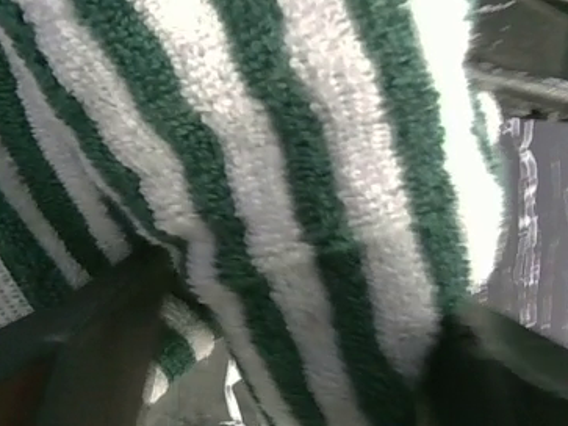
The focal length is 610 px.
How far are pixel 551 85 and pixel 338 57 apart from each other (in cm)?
7.6

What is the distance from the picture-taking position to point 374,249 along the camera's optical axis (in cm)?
9.5

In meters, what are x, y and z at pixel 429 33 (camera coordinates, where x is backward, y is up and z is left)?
(-0.081, 0.024, -0.020)

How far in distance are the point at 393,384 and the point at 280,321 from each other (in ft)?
0.076

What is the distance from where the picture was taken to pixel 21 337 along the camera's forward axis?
9.0cm

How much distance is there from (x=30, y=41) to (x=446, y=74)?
0.057m

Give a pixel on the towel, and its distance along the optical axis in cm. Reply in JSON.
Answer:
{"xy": [185, 75], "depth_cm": 8.1}

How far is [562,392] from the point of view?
0.069m

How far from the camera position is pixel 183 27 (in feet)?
0.256

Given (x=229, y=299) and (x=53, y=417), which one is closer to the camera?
(x=53, y=417)

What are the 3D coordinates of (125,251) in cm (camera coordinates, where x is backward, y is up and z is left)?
(-13.4, -0.8, 3.5)

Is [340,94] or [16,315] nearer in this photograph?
[340,94]

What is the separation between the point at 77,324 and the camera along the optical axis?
0.311 ft

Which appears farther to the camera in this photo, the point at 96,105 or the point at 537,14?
the point at 537,14

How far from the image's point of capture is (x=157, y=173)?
3.61 inches

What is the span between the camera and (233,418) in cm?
19.1

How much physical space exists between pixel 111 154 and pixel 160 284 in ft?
0.181

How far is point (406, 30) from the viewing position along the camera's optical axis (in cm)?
8.0
